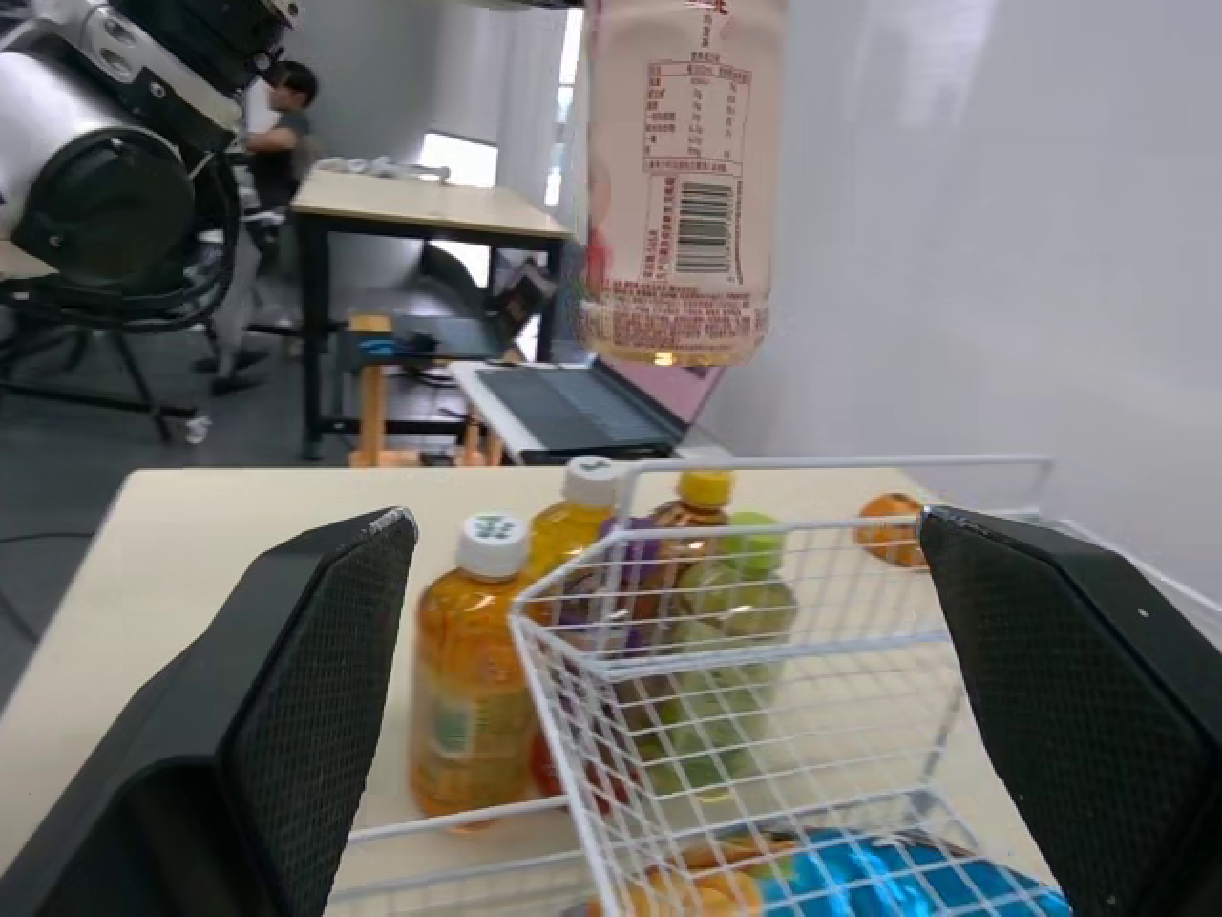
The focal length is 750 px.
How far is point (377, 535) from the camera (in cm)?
8.8
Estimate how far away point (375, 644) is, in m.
0.086
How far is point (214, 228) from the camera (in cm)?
32.4
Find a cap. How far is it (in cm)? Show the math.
Position in the image: (493, 543)
Edge pixels: (461, 540), (527, 551)
Span in pixels = √((527 - 461)² + (551 - 540)²) = 67 px
Actual span ≈ 2.8 cm
Distance from the camera = focal length × actual span / span in pixels = 750 × 2.8 / 67 = 31.3 cm
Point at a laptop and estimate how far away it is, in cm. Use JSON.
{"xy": [613, 409], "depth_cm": 131.7}
